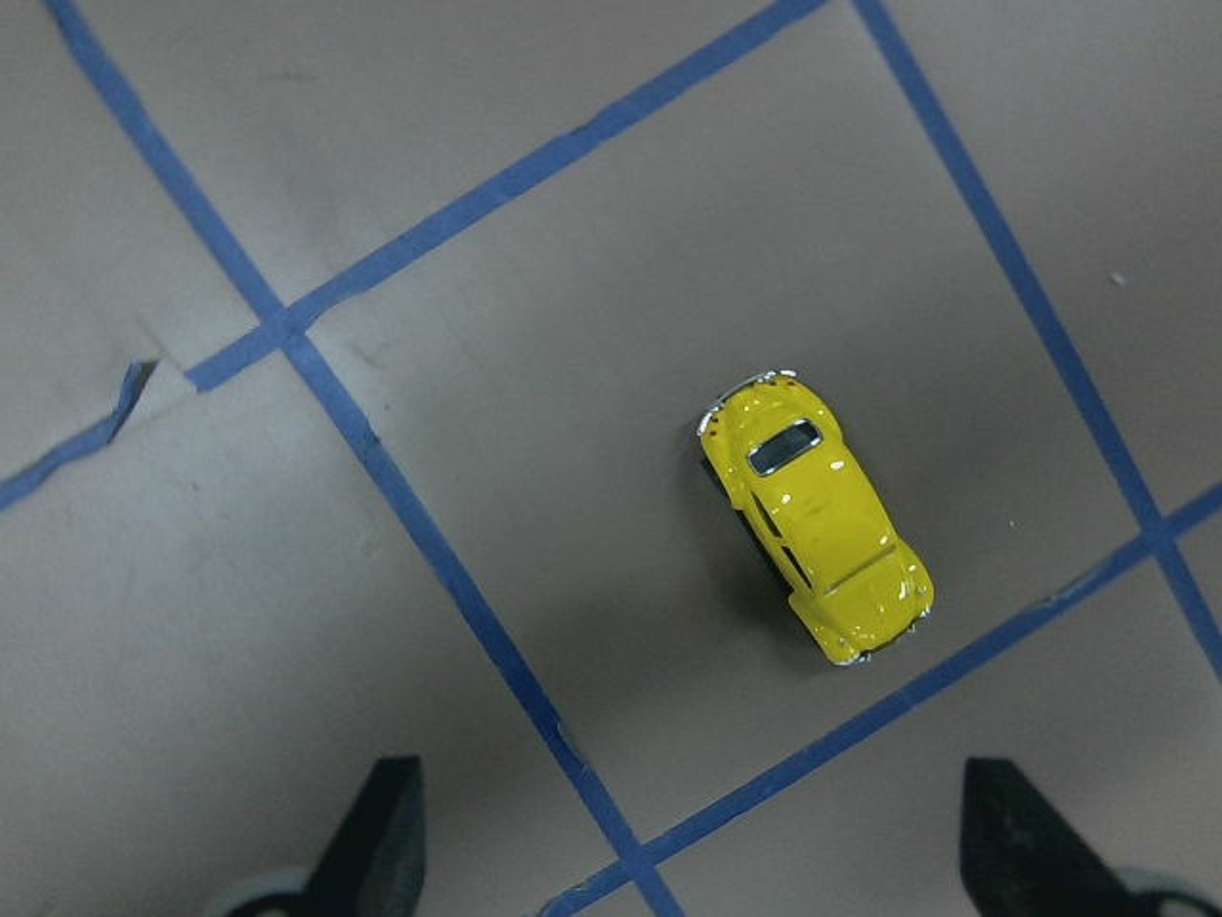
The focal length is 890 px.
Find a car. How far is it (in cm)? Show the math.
Pixel: (778, 457)
Edges: (738, 387), (890, 640)
Apparent span = sqrt((890 - 738)^2 + (640 - 387)^2) = 295 px
Physical span: about 10.6 cm
Distance = focal length * physical span / apparent span = 890 * 10.6 / 295 = 32.0 cm
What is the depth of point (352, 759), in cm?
33.1
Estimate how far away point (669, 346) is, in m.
0.325
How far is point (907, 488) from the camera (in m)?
0.339
